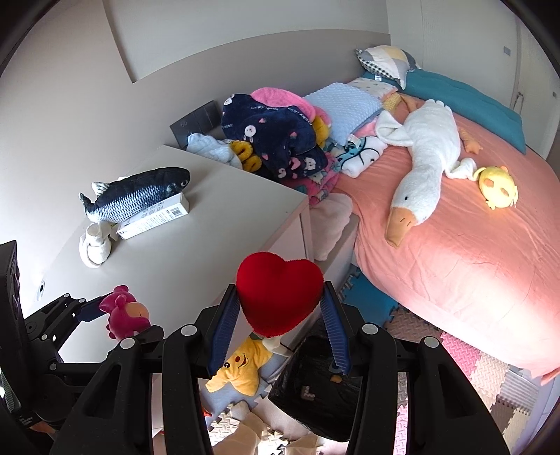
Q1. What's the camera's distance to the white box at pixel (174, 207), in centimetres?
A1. 30 centimetres.

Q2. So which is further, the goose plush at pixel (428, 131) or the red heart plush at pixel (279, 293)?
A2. The goose plush.

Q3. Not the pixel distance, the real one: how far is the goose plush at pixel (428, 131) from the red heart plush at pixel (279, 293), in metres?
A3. 0.85 metres.

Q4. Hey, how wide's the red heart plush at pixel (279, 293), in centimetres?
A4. 4 centimetres.

